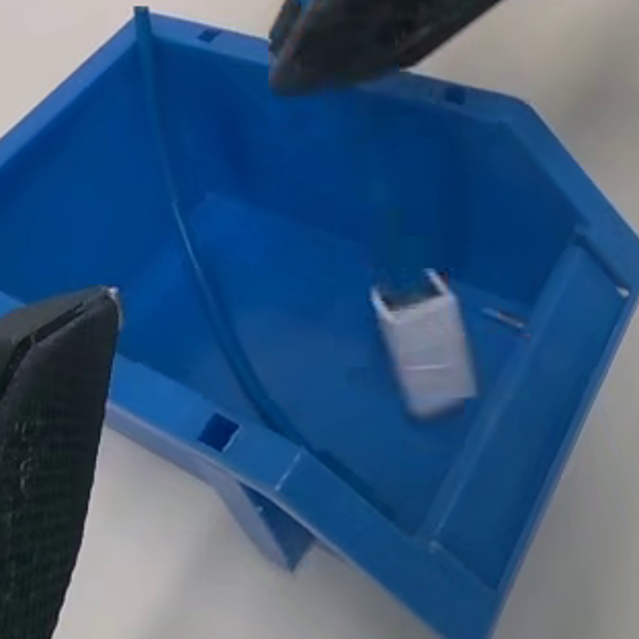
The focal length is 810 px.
A gripper closing on the white coupler needs an opening of about 0.9 in.
